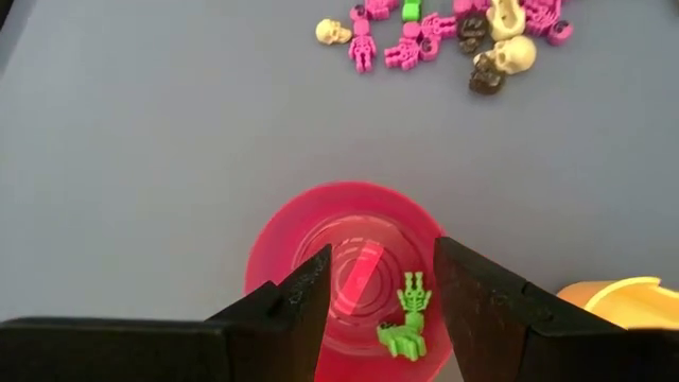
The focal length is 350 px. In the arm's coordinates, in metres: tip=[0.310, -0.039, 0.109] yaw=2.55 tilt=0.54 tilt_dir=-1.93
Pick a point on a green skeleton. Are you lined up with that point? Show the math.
Green skeleton: pixel (408, 317)
Going straight down, the gripper lands at: (384, 254)
Gap right in the image ≈ 0.014 m
Gap up in the image ≈ -0.037 m
Image right, in the arm's axes = (cos(yaw), sin(yaw)) = (cos(2.55), sin(2.55)) = (-0.830, 0.558)
Image up, in the arm's axes = (-sin(yaw), cos(yaw)) = (-0.558, -0.830)
Move = gap right × image right + gap up × image up = 0.014 × (-0.830, 0.558) + (-0.037) × (-0.558, -0.830) = (0.009, 0.039) m
Goal = tip + move = (0.310, -0.039) + (0.009, 0.039) = (0.319, 0.000) m
Length of the move = √(0.009² + 0.039²) = 0.040 m
Lined up (within 0.02 m)? 0.040 ≥ 0.02, so no
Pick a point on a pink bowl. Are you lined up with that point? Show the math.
Pink bowl: pixel (286, 244)
Going straight down, the gripper lands at: (384, 254)
Gap right in the image ≈ -0.059 m
Gap up in the image ≈ 0.007 m
Image right, in the arm's axes = (cos(yaw), sin(yaw)) = (cos(2.55), sin(2.55)) = (-0.830, 0.558)
Image up, in the arm's axes = (-sin(yaw), cos(yaw)) = (-0.558, -0.830)
Move = gap right × image right + gap up × image up = -0.059 × (-0.830, 0.558) + 0.007 × (-0.558, -0.830) = (0.045, -0.039) m
Goal = tip + move = (0.310, -0.039) + (0.045, -0.039) = (0.355, -0.078) m
Length of the move = √(0.045² + (-0.039)²) = 0.060 m
Lined up (within 0.02 m)? 0.060 ≥ 0.02, so no
